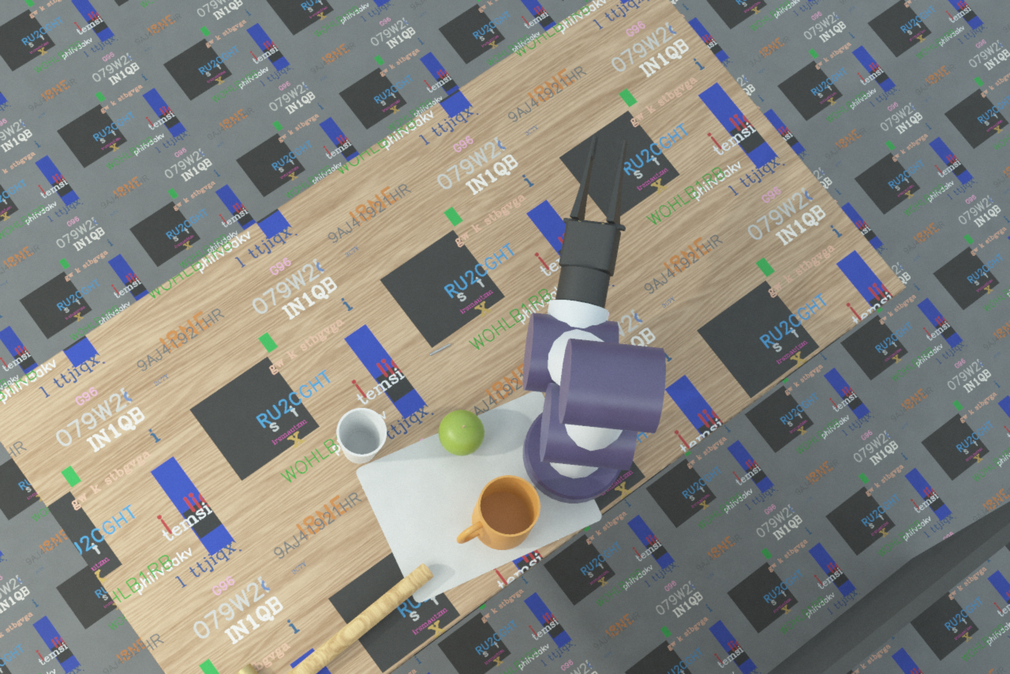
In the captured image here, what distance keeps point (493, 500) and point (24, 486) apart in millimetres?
1085

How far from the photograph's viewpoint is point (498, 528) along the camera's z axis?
8.962 ft

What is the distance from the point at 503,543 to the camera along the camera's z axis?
8.787ft

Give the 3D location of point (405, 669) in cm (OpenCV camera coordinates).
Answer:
(-17.5, 58.7, 340.7)

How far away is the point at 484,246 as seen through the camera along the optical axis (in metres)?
2.856

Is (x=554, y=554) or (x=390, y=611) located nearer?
(x=390, y=611)

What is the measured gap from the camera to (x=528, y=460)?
2.734 metres

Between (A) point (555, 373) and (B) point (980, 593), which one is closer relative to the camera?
(A) point (555, 373)

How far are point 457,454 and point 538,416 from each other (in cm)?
13.0

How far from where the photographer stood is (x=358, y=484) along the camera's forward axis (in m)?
2.734

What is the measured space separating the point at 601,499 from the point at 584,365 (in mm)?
437

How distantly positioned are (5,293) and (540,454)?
4.390 ft

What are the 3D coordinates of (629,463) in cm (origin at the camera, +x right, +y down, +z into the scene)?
(16.7, 17.0, 258.7)

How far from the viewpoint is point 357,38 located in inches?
147.48

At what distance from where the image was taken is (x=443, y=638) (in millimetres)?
3429

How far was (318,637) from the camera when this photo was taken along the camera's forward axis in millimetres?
2667

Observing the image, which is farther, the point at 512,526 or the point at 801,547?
the point at 801,547
